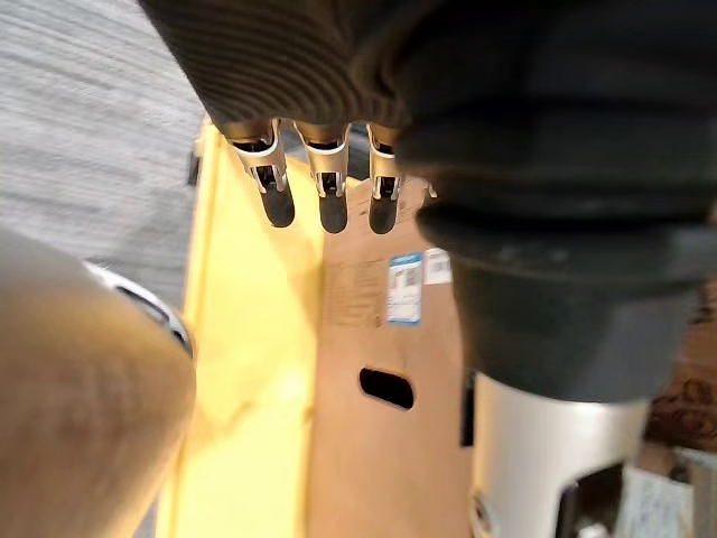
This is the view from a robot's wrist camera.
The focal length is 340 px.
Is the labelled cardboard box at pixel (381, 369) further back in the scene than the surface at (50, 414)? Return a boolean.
true

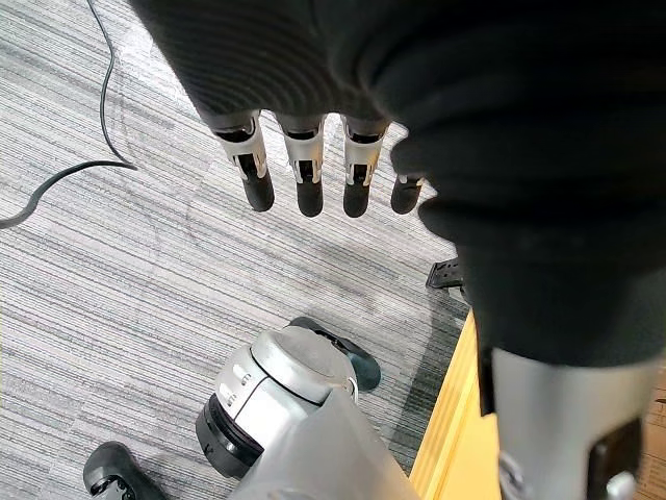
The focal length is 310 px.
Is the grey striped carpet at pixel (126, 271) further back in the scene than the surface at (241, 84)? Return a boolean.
true

